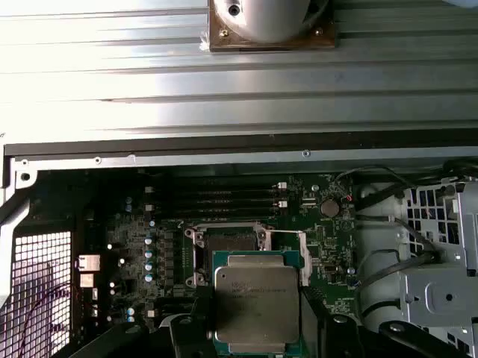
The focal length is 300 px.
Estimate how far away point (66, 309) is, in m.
0.29
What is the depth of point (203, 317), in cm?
11.6
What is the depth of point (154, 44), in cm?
37.3
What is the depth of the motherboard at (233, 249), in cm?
34.2
